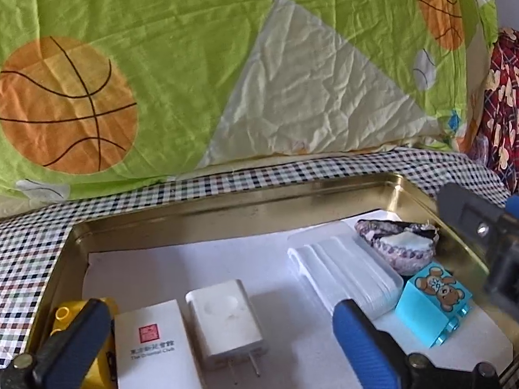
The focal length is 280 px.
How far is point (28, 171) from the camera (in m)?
0.256
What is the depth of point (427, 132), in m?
0.348
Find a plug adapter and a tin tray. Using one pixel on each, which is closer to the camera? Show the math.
Plug adapter: at (226, 325), depth ~ 14.6 cm
Tin tray: at (228, 211), depth ~ 21.6 cm
Comparison: 14.6 < 21.6
Closer: plug adapter
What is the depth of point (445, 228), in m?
0.167
